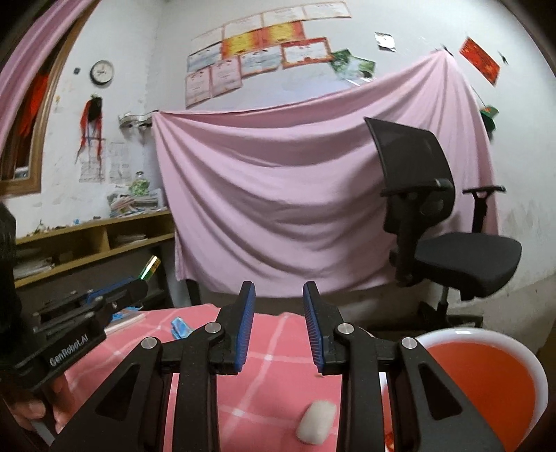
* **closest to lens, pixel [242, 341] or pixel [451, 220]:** pixel [242, 341]
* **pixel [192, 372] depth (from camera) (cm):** 5.4
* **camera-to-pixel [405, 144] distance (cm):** 66.8
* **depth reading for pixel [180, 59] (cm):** 107.2
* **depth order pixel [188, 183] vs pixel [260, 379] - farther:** pixel [188, 183]
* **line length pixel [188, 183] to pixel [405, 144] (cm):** 105.3
